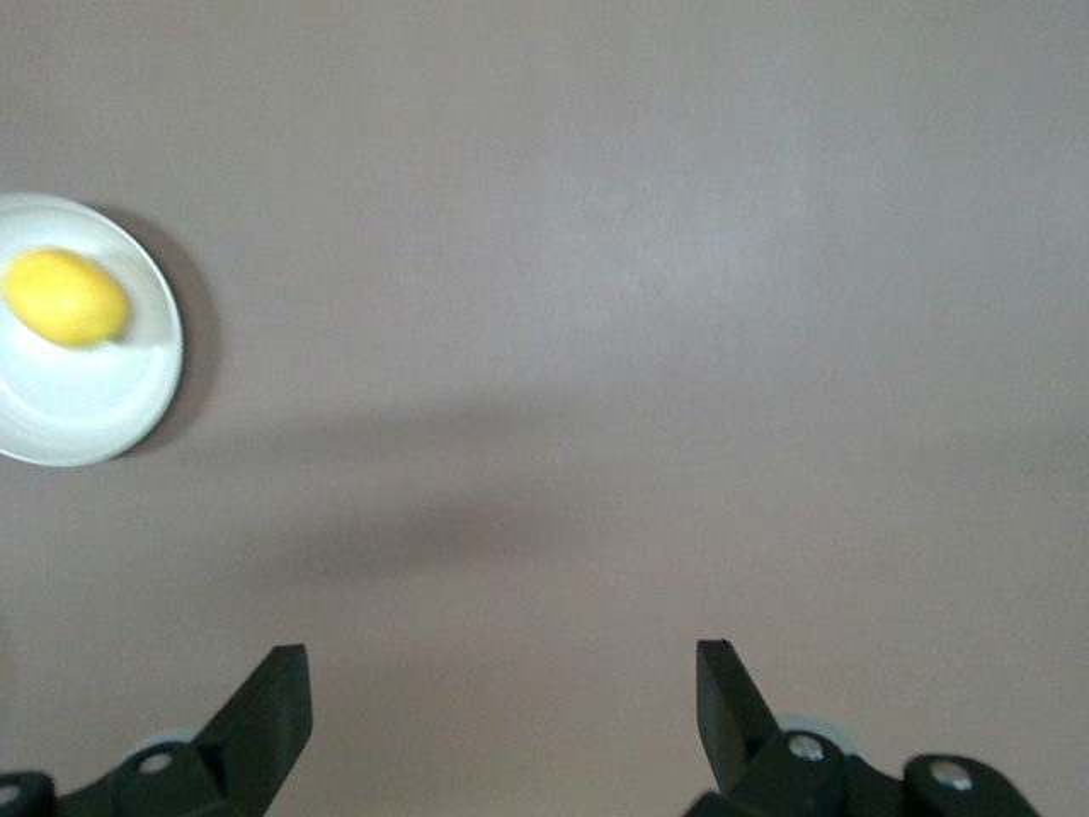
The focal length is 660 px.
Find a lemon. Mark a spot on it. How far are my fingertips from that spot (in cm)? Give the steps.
Where the fingertips would meet: at (505, 651), depth ≈ 16.4 cm
Lemon: at (67, 295), depth ≈ 44.9 cm
Ahead = object depth - fingertip depth = 44.9 - 16.4 = 28.5 cm
Right of the fingertips ≈ -32.1 cm
Down from the fingertips ≈ -14.0 cm
Straight-line distance = √(ahead² + right² + down²) = √(28.5² + (-32.1)² + (-14.0)²) = 45.2 cm
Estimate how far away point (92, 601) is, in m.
0.540
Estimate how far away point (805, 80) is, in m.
0.484
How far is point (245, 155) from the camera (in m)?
0.493
